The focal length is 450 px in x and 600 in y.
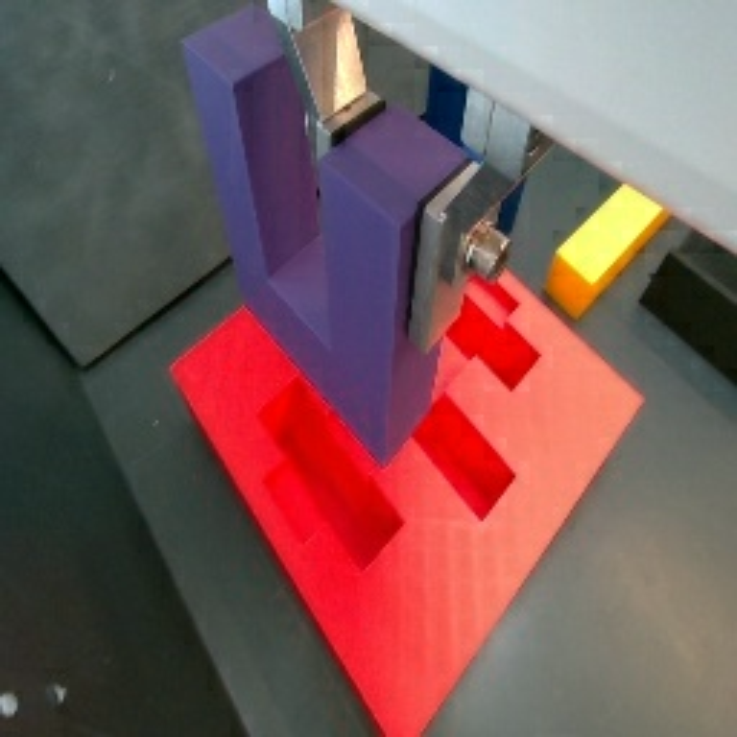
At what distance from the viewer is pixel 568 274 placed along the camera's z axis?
38.2 centimetres

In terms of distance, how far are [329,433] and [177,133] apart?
0.805ft

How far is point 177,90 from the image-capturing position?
0.384 m

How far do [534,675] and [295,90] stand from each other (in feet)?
0.921

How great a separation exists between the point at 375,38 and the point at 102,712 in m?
0.484

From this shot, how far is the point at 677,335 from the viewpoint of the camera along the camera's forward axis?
0.389 m

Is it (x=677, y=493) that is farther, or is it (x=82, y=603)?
(x=677, y=493)

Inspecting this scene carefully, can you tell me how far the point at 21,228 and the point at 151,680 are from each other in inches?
10.86

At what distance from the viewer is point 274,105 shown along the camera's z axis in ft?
0.509

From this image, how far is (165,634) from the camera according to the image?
0.260 meters

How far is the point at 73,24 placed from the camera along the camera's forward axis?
1.130ft

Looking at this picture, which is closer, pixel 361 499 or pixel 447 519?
pixel 447 519

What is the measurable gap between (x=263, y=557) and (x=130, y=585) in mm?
83

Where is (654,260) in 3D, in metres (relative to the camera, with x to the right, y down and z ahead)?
(0.283, -0.080, 0.428)

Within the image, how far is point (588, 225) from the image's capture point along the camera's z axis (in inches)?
15.47

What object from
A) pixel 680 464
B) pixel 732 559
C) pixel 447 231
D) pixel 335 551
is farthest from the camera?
pixel 680 464

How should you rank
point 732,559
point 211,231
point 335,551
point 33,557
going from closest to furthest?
1. point 33,557
2. point 335,551
3. point 732,559
4. point 211,231

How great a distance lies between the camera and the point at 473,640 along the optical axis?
0.783 ft

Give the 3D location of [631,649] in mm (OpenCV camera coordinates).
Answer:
(174, 133, 285)

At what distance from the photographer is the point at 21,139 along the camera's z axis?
336 mm

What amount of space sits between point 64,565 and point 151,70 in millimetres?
302

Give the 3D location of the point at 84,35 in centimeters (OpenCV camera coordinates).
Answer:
(-21.5, -19.7, 34.9)

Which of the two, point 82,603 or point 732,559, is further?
point 732,559
